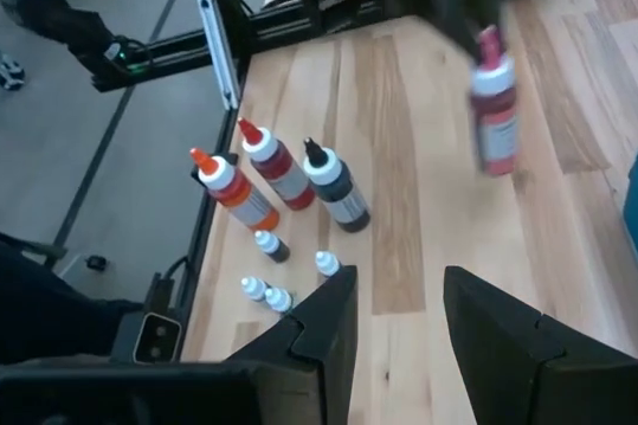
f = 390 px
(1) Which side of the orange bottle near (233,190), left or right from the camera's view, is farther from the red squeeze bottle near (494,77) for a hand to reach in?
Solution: left
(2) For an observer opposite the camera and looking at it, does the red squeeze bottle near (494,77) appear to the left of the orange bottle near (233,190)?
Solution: yes
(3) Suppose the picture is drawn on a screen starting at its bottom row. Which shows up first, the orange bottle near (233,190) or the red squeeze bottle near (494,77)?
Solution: the orange bottle
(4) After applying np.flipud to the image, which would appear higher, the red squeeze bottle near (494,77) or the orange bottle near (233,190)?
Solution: the orange bottle
